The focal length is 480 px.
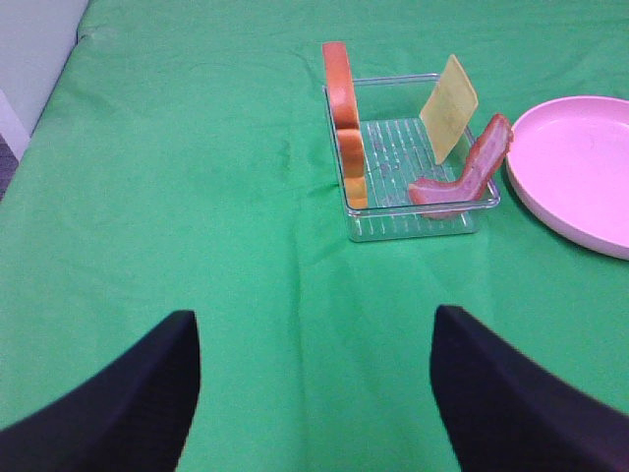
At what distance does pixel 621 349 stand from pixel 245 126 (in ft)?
1.364

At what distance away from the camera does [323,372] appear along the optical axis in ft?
1.201

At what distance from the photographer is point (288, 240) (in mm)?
448

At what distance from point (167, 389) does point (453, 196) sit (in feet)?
1.340

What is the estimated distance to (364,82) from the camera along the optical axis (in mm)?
534

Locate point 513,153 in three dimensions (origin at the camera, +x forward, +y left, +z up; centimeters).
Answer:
(49.5, -20.4, 6.1)

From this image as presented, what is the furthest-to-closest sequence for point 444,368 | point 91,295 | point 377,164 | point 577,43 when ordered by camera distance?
point 577,43 → point 377,164 → point 91,295 → point 444,368

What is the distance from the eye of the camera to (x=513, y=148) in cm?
49.9

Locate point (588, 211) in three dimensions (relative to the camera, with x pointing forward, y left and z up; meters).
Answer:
(0.460, -0.259, 0.002)

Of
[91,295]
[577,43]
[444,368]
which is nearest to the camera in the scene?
[444,368]

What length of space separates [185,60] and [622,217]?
53.3cm

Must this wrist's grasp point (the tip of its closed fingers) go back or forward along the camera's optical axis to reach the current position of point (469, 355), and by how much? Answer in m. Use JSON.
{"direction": "back", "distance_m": 0.025}

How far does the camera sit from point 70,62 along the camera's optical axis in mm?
641

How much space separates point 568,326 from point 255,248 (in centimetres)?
26.8

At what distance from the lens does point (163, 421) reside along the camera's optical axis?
95mm

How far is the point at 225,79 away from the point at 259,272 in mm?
300

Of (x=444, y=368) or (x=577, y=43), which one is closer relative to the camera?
(x=444, y=368)

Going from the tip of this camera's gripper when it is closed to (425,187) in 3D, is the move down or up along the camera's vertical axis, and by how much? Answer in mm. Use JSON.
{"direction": "up", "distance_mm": 59}

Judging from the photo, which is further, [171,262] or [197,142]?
[197,142]

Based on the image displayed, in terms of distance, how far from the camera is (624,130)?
52.6cm

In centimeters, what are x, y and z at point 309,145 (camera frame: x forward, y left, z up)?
(53.4, 0.4, 7.6)

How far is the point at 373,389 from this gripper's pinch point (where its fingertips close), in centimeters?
25.9

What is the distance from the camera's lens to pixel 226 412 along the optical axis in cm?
34.7

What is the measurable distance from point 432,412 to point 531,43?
53.1 cm

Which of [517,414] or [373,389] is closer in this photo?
[517,414]

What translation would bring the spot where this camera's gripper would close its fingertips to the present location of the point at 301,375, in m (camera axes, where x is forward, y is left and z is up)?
(0.244, 0.008, -0.089)

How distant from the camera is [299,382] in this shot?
36.1 centimetres
